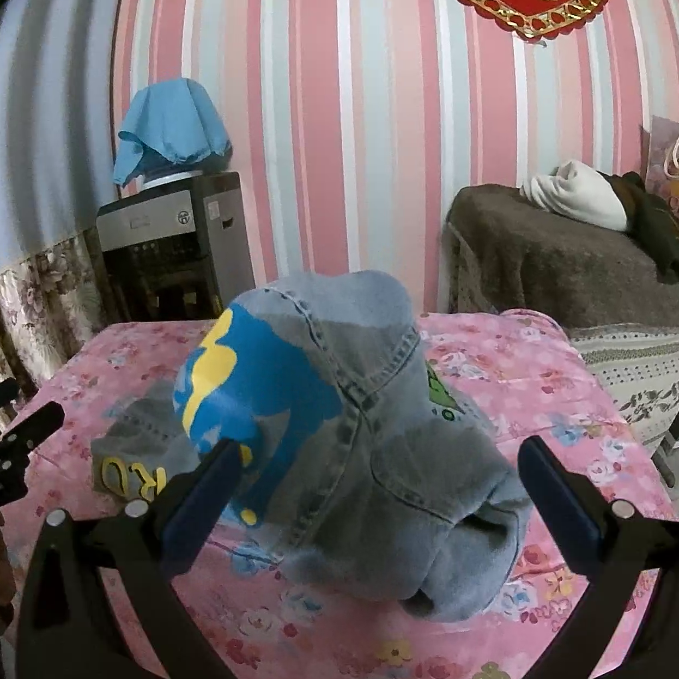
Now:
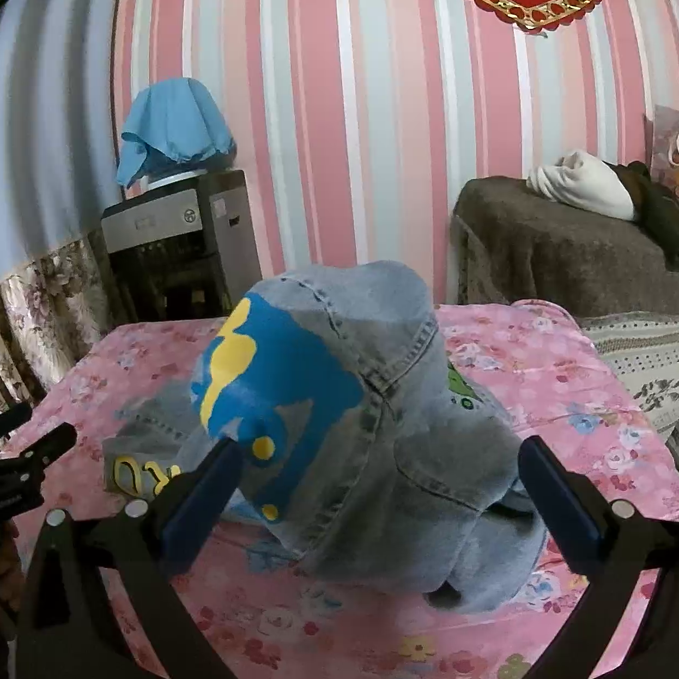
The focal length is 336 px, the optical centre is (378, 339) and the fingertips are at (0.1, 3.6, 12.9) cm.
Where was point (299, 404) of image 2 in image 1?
[278, 414]
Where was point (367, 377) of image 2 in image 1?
[345, 388]
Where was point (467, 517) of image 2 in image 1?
[440, 528]
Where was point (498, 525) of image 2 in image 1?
[471, 537]
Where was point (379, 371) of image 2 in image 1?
[357, 384]
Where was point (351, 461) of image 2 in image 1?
[327, 470]
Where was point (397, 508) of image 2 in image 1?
[372, 517]
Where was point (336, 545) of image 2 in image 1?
[313, 551]
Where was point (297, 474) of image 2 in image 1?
[274, 482]
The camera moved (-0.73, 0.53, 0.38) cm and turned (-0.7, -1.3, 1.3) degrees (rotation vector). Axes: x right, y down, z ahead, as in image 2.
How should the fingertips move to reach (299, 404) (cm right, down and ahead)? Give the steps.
Same point in image 1: (278, 414)
Lens distortion: too large to triangulate
Depth by eye ≈ 14.7 cm
Right of the camera ≈ -3.6 cm
Down from the camera ≈ 2.9 cm
From the fingertips = (right, down, depth) − fingertips = (-3.6, 2.9, 14.7) − (0.1, 3.6, 12.9) = (-3.7, -0.7, 1.8) cm
Would the fingertips close on that exact spot? no
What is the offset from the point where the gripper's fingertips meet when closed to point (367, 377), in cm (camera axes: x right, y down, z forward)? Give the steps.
Same point in image 1: (345, 388)
Lens distortion: small
Corrected for the turn = (345, 388) rotated by (0.7, 1.3, -1.3) degrees = (354, 384)
Parallax in x = 354 − 367 = -13 px
Pixels from centre = 354 − 378 = -24 px
Depth = (focal length × move right − pixels from centre × move ahead) ÷ parallax = (336 × (-0.73) − (-24) × 0.38) ÷ (-13) = (-245.28 − (-9.12)) ÷ (-13) = -236.16 ÷ (-13) = 18.2 cm
Right of the camera = (x − centre x) × depth ÷ focal length = (367 − 378) × 18.2 ÷ 336 = -0.6 cm
Down from the camera = (y − centre y) × depth ÷ focal length = (377 − 339) × 18.2 ÷ 336 = 2.1 cm
From the fingertips = (right, down, depth) − fingertips = (-0.6, 2.1, 18.2) − (0.1, 3.6, 12.9) = (-0.7, -1.5, 5.3) cm
Would the fingertips close on that exact spot? no
